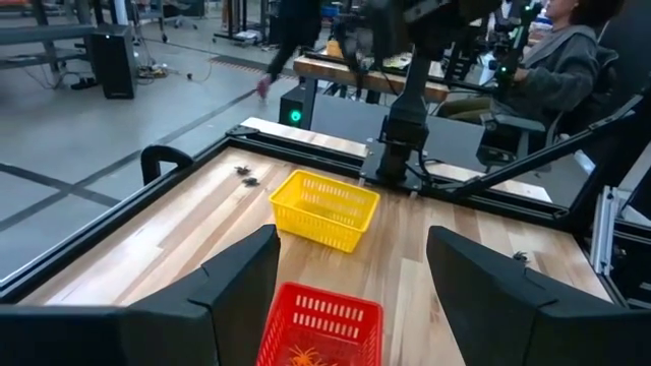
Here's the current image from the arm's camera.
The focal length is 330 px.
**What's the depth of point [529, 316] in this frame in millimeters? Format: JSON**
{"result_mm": 61}

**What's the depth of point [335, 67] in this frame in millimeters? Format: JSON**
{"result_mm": 1674}

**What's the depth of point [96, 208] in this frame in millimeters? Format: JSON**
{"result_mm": 1779}

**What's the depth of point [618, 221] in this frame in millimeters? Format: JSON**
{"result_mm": 649}

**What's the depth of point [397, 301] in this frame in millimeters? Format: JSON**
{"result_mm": 435}

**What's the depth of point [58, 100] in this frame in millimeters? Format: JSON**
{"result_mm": 2934}

